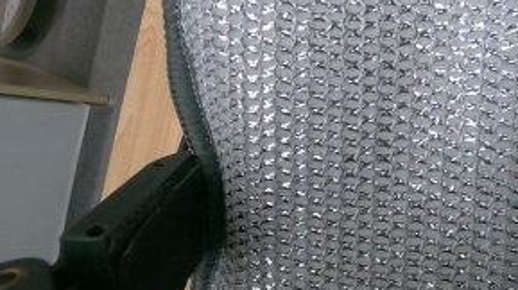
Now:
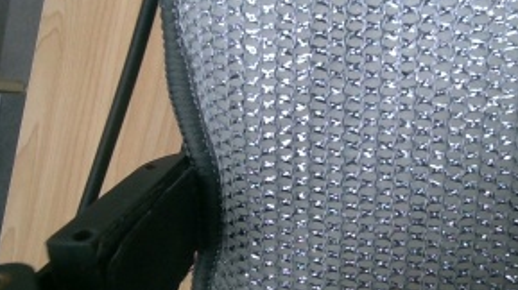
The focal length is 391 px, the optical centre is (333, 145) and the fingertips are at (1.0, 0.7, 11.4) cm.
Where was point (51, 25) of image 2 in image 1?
[146, 36]
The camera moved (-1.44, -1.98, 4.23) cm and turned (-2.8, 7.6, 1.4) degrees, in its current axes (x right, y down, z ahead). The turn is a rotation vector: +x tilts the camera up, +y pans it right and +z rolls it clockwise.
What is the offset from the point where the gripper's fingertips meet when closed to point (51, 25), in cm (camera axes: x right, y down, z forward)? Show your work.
In image 1: (146, 36)
Lens distortion: small, but the shift is too small to rely on once the turn is undone
Depth ≈ 26.6 cm
Right of the camera ≈ -19.5 cm
Down from the camera ≈ -8.3 cm
Offset = (right, down, depth) - fingertips = (-19.5, -8.3, 26.6) - (1.0, 0.7, 11.4) = (-20.5, -9.0, 15.2) cm
Between the fingers? no
